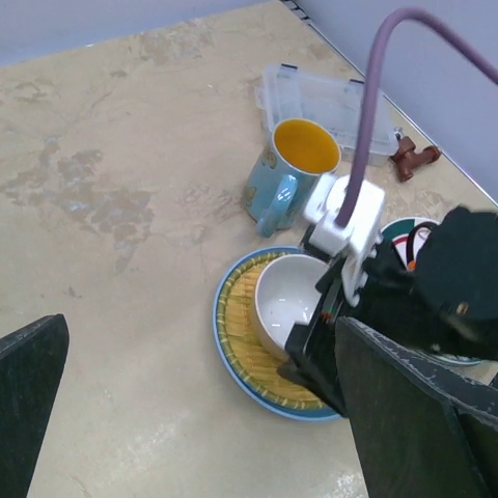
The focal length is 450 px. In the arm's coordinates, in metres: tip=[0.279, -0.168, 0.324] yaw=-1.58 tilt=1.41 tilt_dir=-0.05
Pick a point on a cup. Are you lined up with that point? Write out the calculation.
Cup: at (281, 165)
Going straight down, the gripper lands at: (127, 458)
Gap right in the image ≈ 0.123 m
Gap up in the image ≈ 0.281 m
Image right, in the arm's axes = (cos(yaw), sin(yaw)) = (cos(-1.58), sin(-1.58)) = (-0.009, -1.000)
Image up, in the arm's axes = (-sin(yaw), cos(yaw)) = (1.000, -0.009)
Move = gap right × image right + gap up × image up = 0.123 × (-0.009, -1.000) + 0.281 × (1.000, -0.009) = (0.280, -0.126) m
Target = tip + move = (0.279, -0.168) + (0.280, -0.126) = (0.559, -0.294) m
Distance to move = √(0.280² + (-0.126)²) = 0.307 m
Lined up (within 0.02 m)? 0.307 ≥ 0.02, so no
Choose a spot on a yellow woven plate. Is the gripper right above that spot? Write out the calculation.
Yellow woven plate: at (253, 363)
Going straight down, the gripper lands at: (127, 458)
Gap right in the image ≈ 0.115 m
Gap up in the image ≈ 0.091 m
Image right, in the arm's axes = (cos(yaw), sin(yaw)) = (cos(-1.58), sin(-1.58)) = (-0.009, -1.000)
Image up, in the arm's axes = (-sin(yaw), cos(yaw)) = (1.000, -0.009)
Move = gap right × image right + gap up × image up = 0.115 × (-0.009, -1.000) + 0.091 × (1.000, -0.009) = (0.090, -0.116) m
Target = tip + move = (0.279, -0.168) + (0.090, -0.116) = (0.369, -0.284) m
Distance to move = √(0.090² + (-0.116)²) = 0.147 m
Lined up (within 0.02 m)? 0.147 ≥ 0.02, so no
